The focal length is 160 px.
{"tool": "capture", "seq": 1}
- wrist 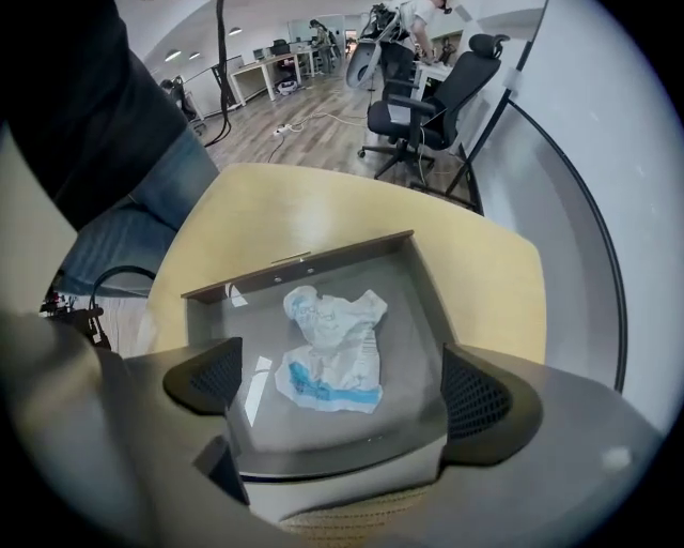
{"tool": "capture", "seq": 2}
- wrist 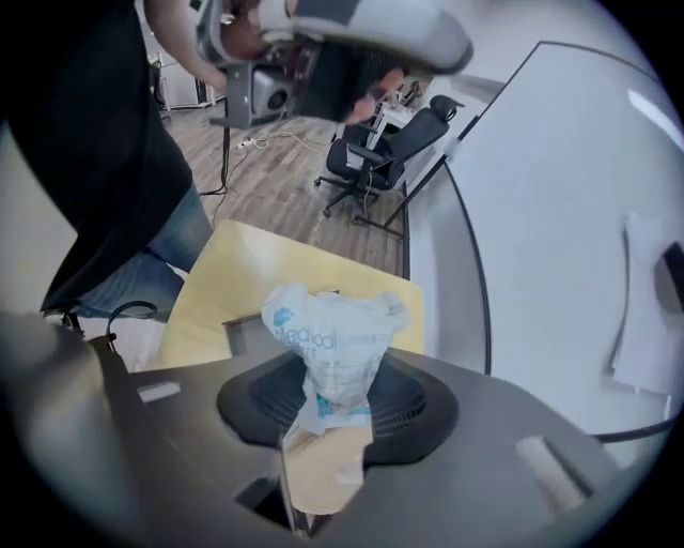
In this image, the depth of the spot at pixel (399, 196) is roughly 195 centimeters.
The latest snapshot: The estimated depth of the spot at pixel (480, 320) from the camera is 63 centimeters.
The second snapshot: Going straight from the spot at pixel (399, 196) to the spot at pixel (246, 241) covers 207 centimeters.
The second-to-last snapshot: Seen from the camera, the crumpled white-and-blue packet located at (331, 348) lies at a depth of 12 centimeters.
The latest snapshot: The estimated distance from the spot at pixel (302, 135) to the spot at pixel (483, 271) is 267 centimeters.
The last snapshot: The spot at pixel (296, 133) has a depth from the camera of 191 centimeters.
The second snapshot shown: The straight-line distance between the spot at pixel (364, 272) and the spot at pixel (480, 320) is 69 centimeters.
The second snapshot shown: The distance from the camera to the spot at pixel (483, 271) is 44 centimeters.
